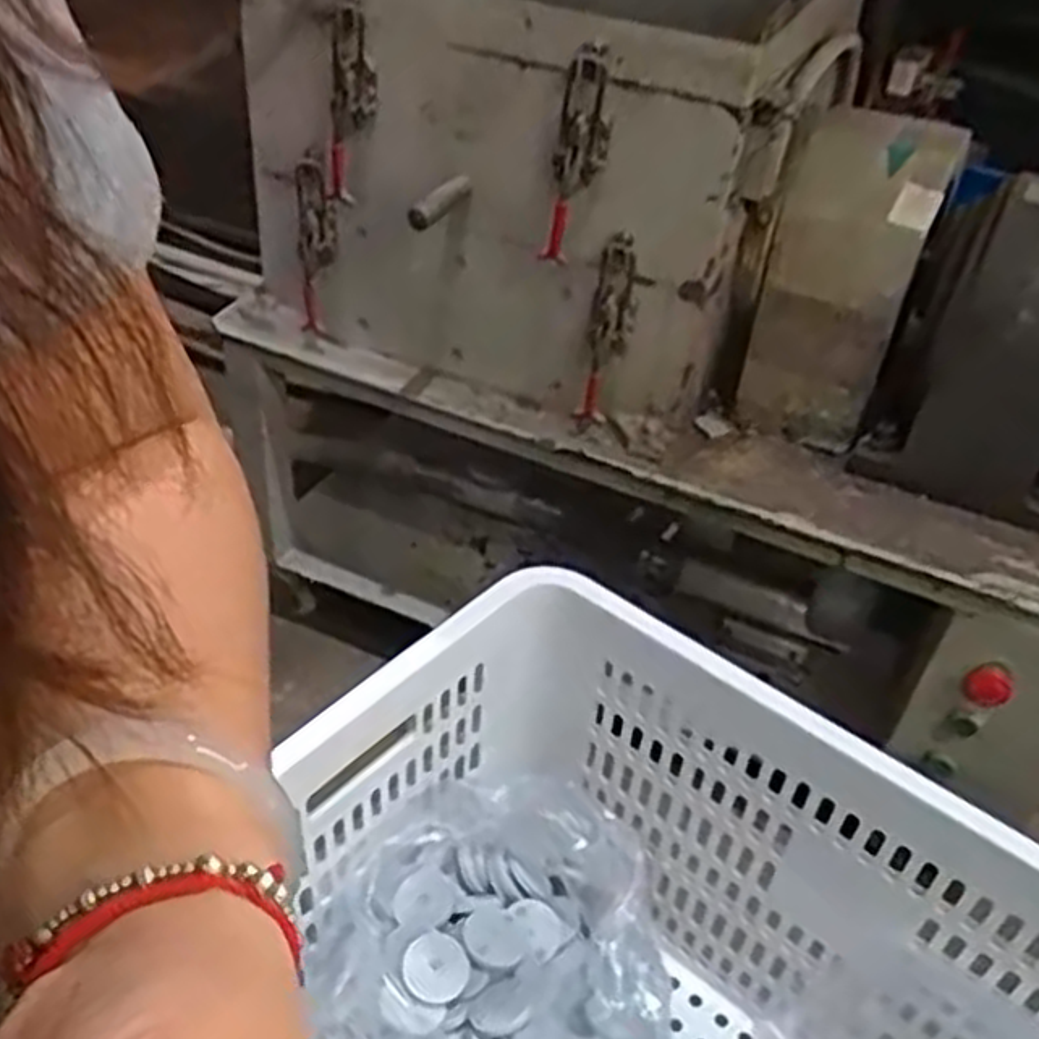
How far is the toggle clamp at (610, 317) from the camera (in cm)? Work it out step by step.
Edges: (625, 232), (593, 424)
Real size ≈ 18.3 cm
Size in pixels = √((625 - 593)² + (424 - 232)²) = 195 px
Focal length ≈ 1100 px
Distance from the camera = focal length · real size / size in pixels = 1100 · 18.3 / 195 = 103.2 cm
